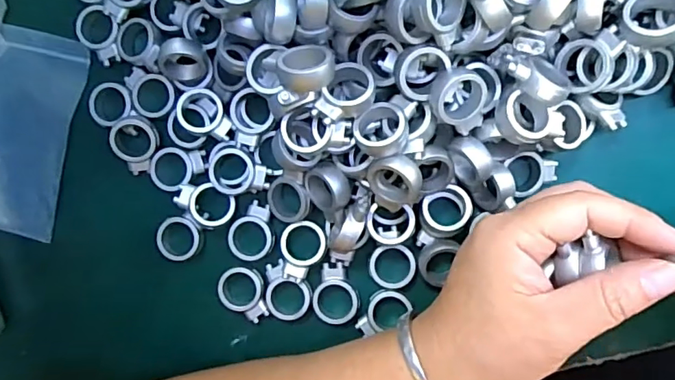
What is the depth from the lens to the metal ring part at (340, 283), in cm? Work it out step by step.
Edges: (338, 262), (338, 325)
True size across the line of sight ≈ 3.6 cm
Apparent size = 325 − 262 = 63 px
Focal length ≈ 520 px
Distance = focal length × true size ÷ apparent size = 520 × 3.6 ÷ 63 = 29.7 cm
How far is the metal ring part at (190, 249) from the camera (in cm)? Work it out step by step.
Edges: (155, 239), (201, 239)
True size across the line of sight ≈ 2.7 cm
Apparent size = 201 − 155 = 46 px
Distance = focal length × true size ÷ apparent size = 520 × 2.7 ÷ 46 = 30.5 cm
